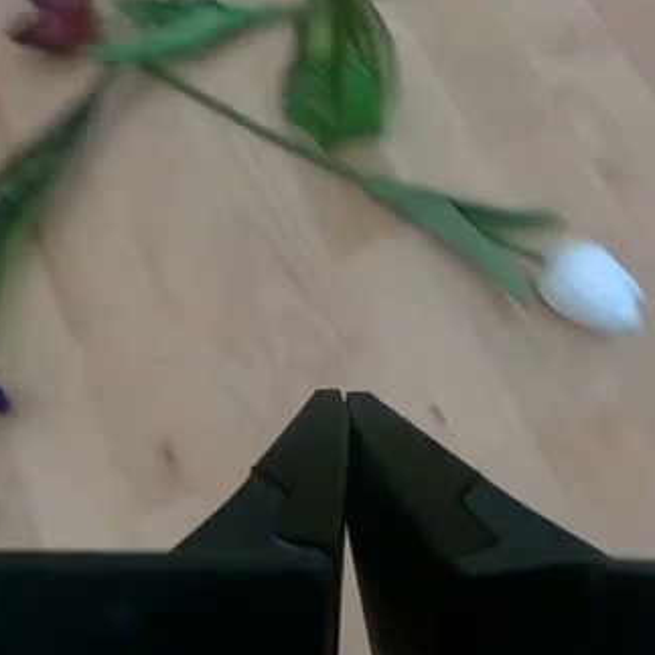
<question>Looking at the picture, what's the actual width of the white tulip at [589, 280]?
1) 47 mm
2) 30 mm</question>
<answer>1</answer>
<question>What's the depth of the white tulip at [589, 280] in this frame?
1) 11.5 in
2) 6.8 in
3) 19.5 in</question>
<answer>1</answer>
